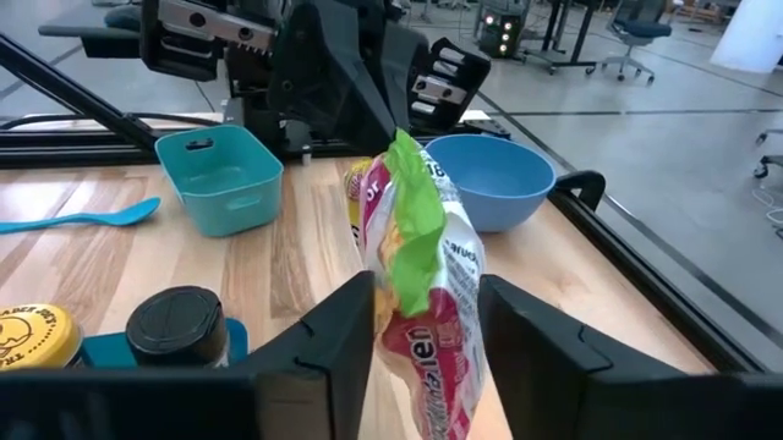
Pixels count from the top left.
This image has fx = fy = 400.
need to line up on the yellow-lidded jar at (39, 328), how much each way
6.8 inches left and 2.2 inches down in the gripper frame.
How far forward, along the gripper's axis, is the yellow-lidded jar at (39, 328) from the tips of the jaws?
2.3 inches or so.
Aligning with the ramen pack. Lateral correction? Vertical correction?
0.1 inches left and 0.4 inches up, then it's aligned.
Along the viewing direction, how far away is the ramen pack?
Roughly 4.5 inches from the viewpoint.
